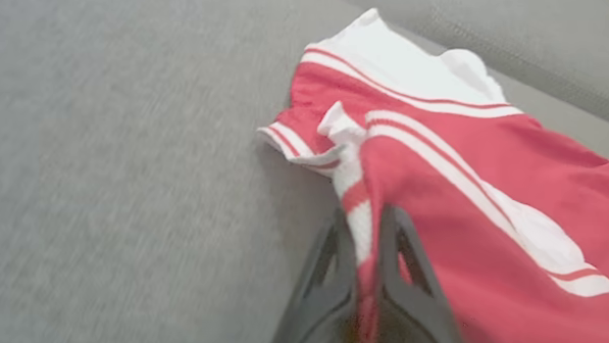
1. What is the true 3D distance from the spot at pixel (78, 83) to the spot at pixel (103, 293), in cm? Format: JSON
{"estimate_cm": 10.4}
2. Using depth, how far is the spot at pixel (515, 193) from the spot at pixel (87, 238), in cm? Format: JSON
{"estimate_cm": 22.2}
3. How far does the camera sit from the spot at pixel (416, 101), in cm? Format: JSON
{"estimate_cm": 30.6}
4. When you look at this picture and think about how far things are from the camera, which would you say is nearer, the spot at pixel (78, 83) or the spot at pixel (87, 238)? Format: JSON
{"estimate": "spot at pixel (87, 238)"}
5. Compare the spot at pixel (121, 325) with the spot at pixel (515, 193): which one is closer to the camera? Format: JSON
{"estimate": "spot at pixel (121, 325)"}
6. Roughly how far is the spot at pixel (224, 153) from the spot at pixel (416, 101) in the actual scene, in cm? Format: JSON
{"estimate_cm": 13.4}
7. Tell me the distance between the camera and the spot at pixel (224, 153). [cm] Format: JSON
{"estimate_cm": 23.1}
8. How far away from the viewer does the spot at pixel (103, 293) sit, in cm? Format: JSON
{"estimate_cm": 17.4}
